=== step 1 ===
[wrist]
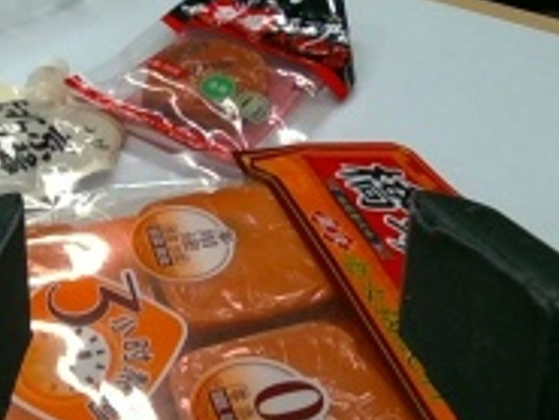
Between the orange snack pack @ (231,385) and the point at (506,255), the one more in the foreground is the point at (506,255).
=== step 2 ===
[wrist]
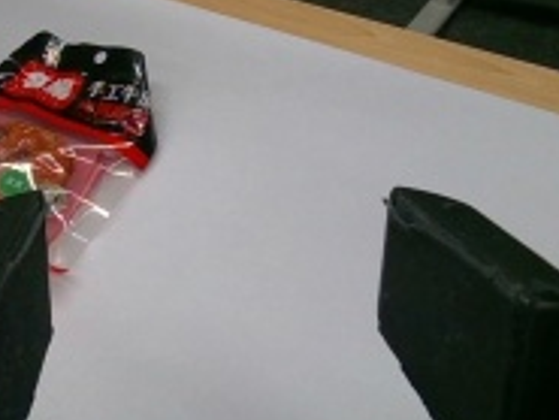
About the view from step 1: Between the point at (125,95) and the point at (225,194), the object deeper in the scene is the point at (125,95).
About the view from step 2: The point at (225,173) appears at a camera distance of 13.6 inches.
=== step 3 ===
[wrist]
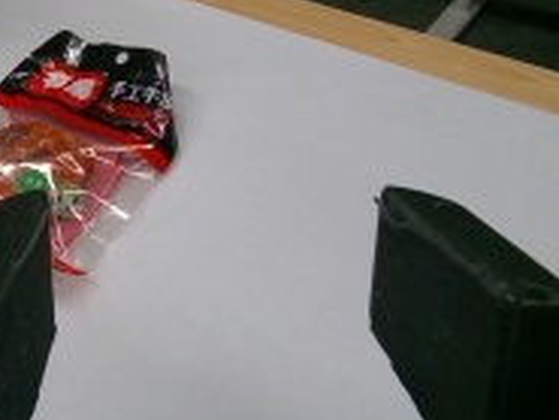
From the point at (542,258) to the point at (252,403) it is 6.0 inches.
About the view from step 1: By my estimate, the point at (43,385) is 6.8 inches from the camera.
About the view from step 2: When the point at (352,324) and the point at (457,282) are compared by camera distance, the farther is the point at (352,324).
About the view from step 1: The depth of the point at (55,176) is 10.3 inches.
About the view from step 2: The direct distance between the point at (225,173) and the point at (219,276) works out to 2.7 inches.
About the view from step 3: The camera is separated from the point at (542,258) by 12.7 inches.
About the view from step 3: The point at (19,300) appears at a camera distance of 3.0 inches.
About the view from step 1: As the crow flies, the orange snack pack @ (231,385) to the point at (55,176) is 5.1 inches.
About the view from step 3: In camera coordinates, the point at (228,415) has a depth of 10.0 inches.
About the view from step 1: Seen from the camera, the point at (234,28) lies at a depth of 14.2 inches.
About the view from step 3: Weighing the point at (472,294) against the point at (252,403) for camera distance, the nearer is the point at (472,294).
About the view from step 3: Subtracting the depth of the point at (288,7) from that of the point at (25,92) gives -5.9 inches.
